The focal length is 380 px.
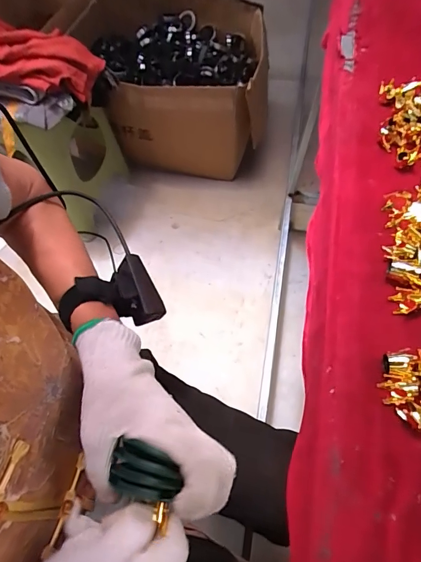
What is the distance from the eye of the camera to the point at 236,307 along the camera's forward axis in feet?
3.997

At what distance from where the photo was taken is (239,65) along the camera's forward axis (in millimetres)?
1285

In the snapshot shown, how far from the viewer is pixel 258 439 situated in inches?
18.40

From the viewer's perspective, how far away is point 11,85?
2.942ft

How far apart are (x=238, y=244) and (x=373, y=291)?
3.064ft

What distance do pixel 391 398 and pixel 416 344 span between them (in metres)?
0.062

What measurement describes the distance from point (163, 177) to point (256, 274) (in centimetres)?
54.7

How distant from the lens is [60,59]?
95.0cm

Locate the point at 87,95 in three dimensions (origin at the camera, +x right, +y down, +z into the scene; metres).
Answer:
(-0.337, -0.502, 1.022)

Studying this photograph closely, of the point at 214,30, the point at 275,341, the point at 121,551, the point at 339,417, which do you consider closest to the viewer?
the point at 121,551

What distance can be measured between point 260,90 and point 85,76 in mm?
509

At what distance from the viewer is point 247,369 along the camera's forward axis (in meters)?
1.139

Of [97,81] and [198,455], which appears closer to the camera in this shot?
[198,455]

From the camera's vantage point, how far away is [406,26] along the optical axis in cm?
64.4

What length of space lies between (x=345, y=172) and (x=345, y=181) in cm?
1.9

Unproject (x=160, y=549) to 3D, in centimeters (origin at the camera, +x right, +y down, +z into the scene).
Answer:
(-3.7, 19.3, 26.7)

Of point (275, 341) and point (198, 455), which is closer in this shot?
point (198, 455)

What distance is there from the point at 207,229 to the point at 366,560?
114.6 centimetres

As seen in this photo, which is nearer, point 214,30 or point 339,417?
point 339,417

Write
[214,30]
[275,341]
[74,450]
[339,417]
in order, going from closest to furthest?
[74,450] → [339,417] → [275,341] → [214,30]

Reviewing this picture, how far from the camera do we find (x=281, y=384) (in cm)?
115.7

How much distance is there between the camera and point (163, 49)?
1.319 metres

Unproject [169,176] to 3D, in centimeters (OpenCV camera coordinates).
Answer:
(-16.5, -40.6, 148.7)
